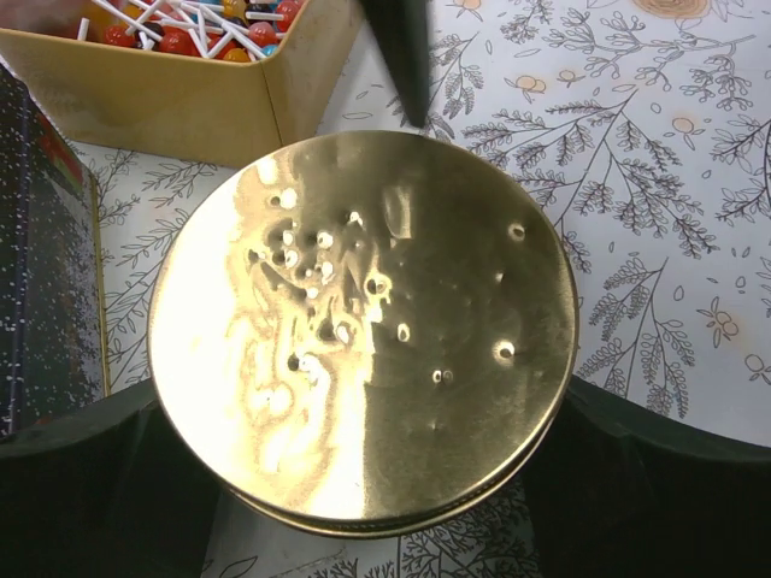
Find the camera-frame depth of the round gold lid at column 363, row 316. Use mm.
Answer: 88 mm
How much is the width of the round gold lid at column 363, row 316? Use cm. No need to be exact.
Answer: 8 cm
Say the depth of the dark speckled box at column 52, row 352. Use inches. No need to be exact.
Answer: 5 in
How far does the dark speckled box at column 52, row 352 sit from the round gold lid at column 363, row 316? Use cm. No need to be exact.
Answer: 9 cm
